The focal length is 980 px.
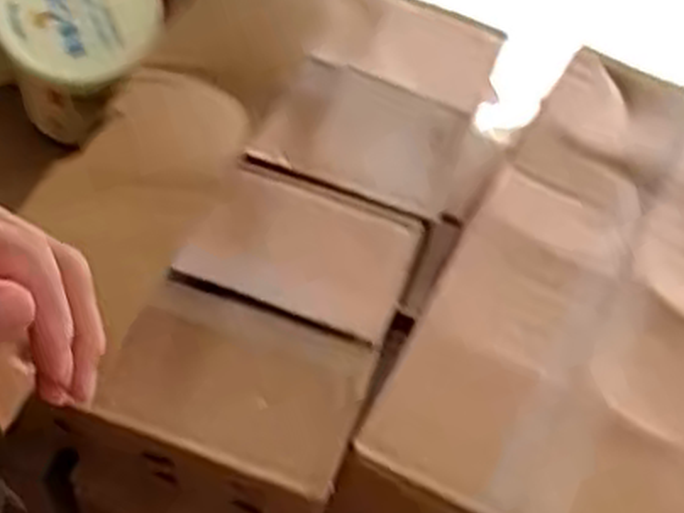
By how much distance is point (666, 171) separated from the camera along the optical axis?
857 mm

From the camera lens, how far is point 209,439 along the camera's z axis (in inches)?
27.14

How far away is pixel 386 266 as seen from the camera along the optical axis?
0.784 metres

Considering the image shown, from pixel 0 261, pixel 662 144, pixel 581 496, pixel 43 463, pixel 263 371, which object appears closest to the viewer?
pixel 0 261

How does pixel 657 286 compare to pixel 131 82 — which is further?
pixel 657 286

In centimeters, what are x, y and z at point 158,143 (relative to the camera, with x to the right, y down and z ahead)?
(-11.1, -6.8, 58.7)

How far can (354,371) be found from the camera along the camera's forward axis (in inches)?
28.48

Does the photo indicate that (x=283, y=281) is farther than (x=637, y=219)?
No

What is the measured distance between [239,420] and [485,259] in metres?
0.243

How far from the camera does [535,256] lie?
0.811m

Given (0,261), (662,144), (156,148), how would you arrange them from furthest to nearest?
(662,144) > (156,148) > (0,261)

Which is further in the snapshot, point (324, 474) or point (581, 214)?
point (581, 214)

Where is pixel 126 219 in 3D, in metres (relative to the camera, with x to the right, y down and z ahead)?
(-0.128, -0.022, 0.571)

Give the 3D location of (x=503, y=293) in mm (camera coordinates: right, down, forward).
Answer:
(127, 31, 789)

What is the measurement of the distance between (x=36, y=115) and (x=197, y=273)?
176 mm

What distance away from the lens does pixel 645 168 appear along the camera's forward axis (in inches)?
34.21

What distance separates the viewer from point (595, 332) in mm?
791

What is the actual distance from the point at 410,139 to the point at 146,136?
0.310 metres

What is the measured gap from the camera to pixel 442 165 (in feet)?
2.810

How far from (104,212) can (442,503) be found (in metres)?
0.314

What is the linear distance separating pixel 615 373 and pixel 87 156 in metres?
0.441

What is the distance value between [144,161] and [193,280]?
18.2cm

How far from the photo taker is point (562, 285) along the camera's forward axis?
806 mm
